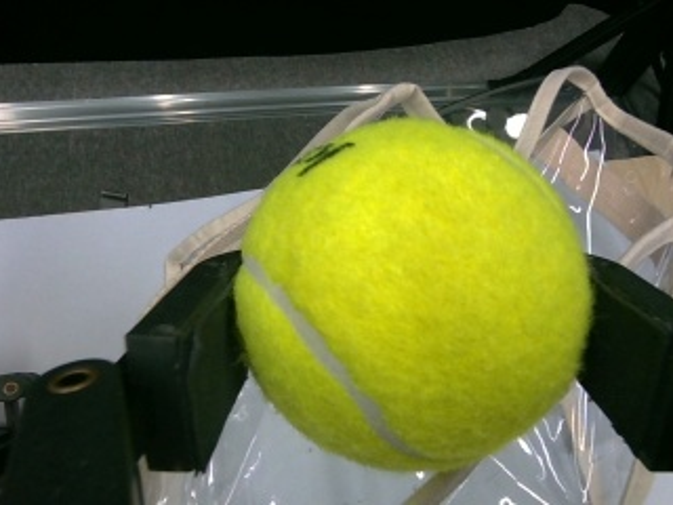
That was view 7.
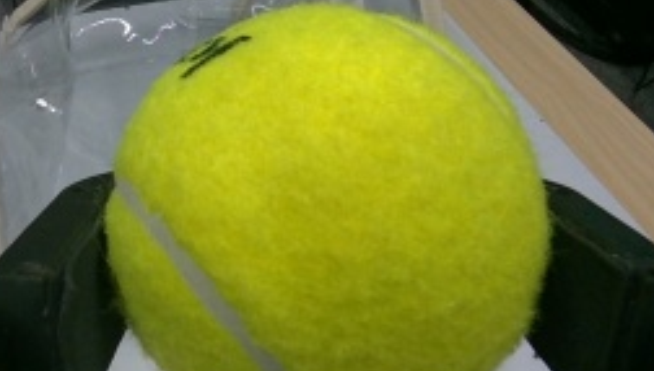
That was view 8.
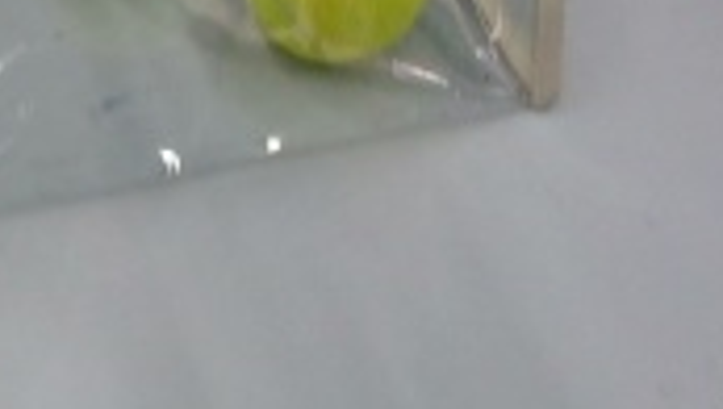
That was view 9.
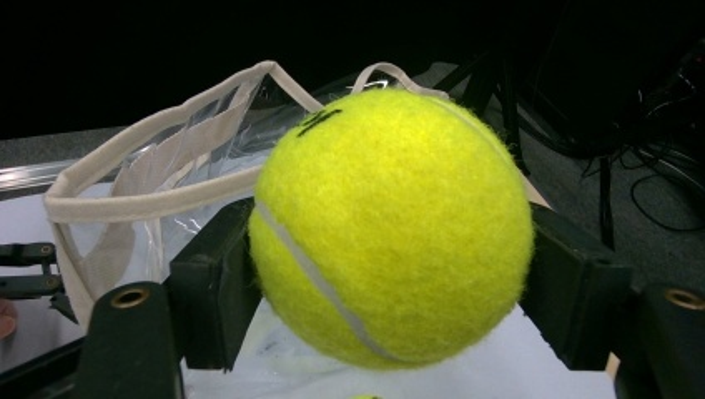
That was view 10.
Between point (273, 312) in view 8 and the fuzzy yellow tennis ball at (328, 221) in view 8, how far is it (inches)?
Approx. 0.5 in
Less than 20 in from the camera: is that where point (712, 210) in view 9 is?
Yes
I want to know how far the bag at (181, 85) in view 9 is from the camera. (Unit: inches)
Approx. 12.7 in
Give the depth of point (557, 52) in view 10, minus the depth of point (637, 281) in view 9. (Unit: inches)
40.6 in
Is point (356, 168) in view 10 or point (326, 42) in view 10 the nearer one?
Point (356, 168) in view 10
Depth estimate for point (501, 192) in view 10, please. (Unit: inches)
Approx. 2.8 in
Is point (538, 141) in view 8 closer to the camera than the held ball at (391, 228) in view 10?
No
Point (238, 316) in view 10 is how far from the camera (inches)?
Approx. 3.0 in
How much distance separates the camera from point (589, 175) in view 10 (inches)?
Approx. 56.2 in
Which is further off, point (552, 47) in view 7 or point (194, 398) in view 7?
Point (552, 47) in view 7
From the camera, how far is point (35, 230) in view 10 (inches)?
Approx. 13.7 in
